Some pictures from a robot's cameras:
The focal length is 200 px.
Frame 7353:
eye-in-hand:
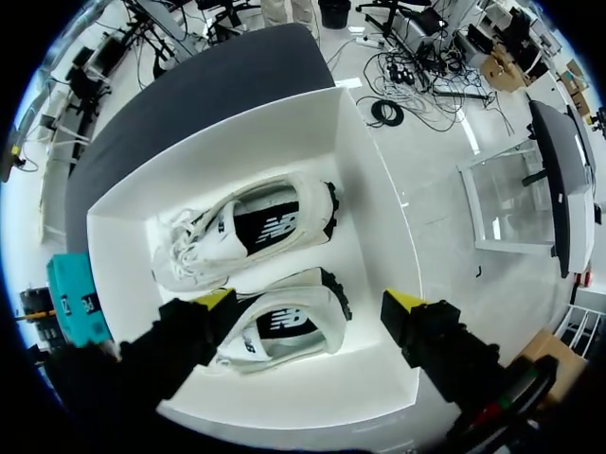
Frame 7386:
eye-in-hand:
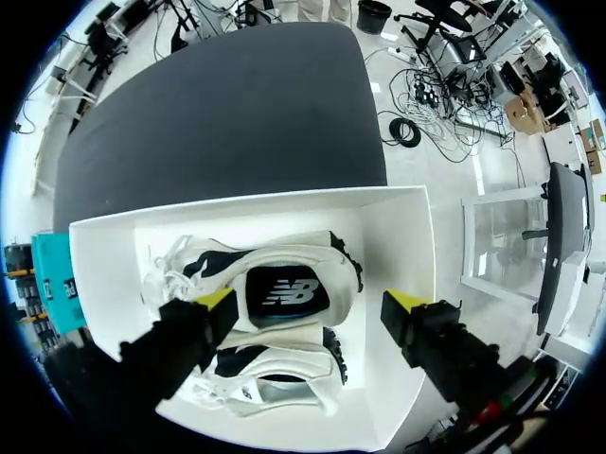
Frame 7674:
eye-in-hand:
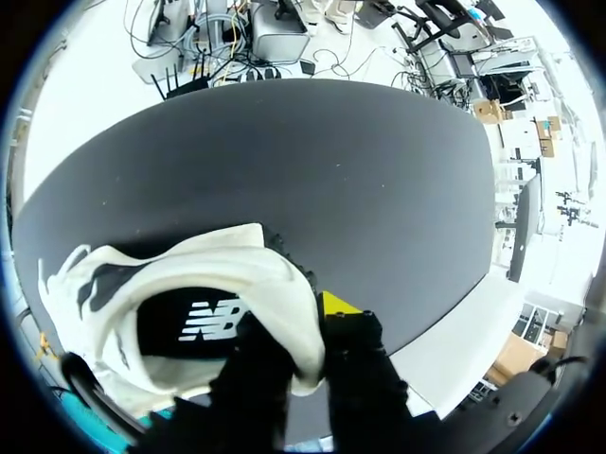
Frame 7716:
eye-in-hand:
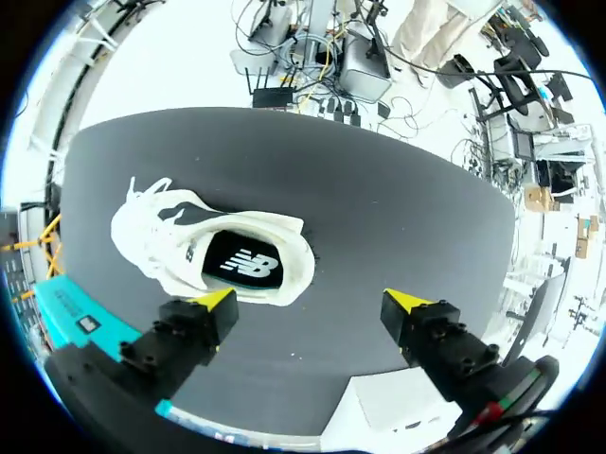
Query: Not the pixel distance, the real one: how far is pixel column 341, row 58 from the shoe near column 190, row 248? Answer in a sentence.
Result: A string stretched from pixel column 341, row 58 to the shoe near column 190, row 248 would measure 1022 mm.
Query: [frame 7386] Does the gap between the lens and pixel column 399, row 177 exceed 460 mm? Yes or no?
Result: Yes.
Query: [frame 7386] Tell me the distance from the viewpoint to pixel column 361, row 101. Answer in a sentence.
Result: Along the camera's viewing axis, pixel column 361, row 101 is 243 mm out.
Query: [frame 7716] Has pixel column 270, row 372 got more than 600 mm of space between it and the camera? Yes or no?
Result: No.
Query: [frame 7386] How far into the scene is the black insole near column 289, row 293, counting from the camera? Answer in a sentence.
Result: The distance from the camera to the black insole near column 289, row 293 is 196 mm.
